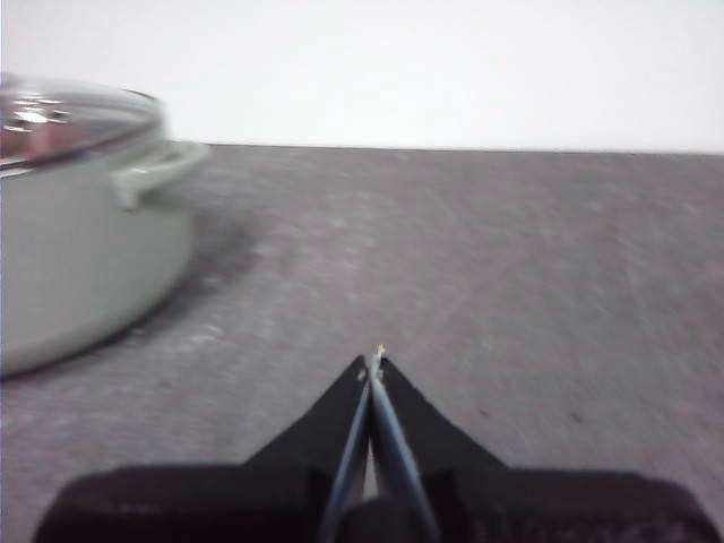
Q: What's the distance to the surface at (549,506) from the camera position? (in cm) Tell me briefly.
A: The depth of the surface at (549,506) is 5.3cm.
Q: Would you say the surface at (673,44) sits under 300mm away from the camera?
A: no
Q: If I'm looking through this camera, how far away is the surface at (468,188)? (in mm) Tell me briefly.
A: In camera coordinates, the surface at (468,188) has a depth of 613mm.
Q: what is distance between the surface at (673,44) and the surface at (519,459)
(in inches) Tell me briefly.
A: The surface at (519,459) lies at a distance from the surface at (673,44) of about 24.6in.
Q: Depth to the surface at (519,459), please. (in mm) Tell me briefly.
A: The estimated depth of the surface at (519,459) from the camera is 269mm.
